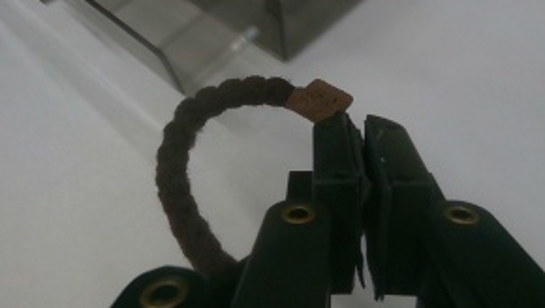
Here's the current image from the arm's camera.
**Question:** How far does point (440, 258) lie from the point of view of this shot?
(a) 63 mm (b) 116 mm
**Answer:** (a) 63 mm

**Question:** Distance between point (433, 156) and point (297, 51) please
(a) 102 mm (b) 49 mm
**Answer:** (a) 102 mm

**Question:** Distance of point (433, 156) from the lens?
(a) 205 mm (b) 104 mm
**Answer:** (a) 205 mm

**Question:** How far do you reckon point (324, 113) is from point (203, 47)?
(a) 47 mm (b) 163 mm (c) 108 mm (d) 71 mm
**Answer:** (c) 108 mm

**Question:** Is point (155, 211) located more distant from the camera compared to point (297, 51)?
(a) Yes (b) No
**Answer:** (b) No

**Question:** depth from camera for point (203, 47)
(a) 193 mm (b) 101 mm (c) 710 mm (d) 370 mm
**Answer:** (a) 193 mm

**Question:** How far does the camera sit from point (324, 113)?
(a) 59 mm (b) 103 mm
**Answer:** (b) 103 mm

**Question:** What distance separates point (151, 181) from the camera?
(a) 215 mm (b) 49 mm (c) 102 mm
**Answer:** (a) 215 mm

